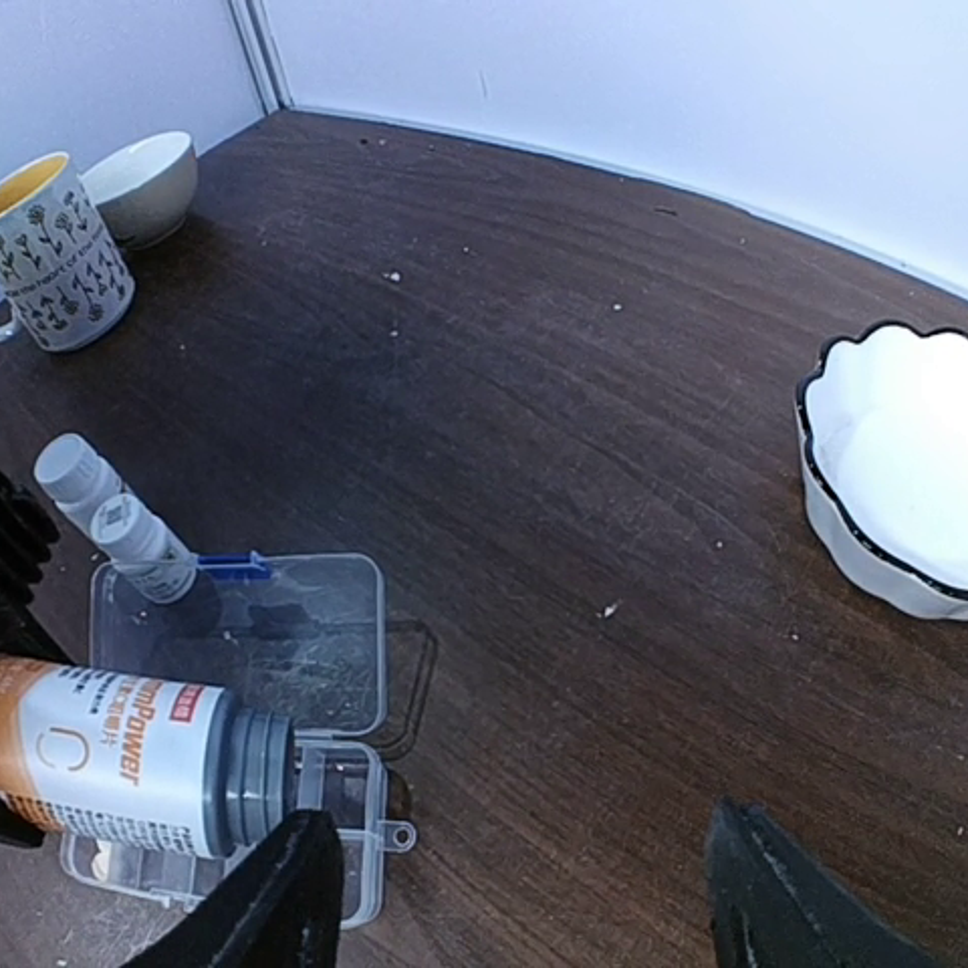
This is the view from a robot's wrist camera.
Q: Is the mug lost if only the right half of the frame is kept? Return JSON.
A: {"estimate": "yes"}
Q: Say the mug is blown leftward. Does it drift toward the edge or the middle of the image? Return JSON.
A: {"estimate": "the edge"}
